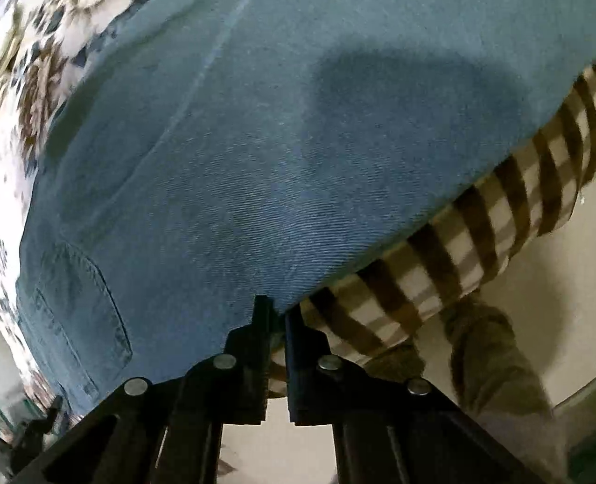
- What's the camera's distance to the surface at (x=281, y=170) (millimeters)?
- About 117 mm
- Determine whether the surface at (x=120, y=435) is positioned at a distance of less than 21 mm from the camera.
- No
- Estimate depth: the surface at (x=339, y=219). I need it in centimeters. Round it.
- About 11 cm
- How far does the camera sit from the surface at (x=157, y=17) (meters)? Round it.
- About 0.13 m
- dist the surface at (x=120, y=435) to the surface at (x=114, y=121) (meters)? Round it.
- About 0.18 m
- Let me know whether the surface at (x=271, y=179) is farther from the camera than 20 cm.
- No
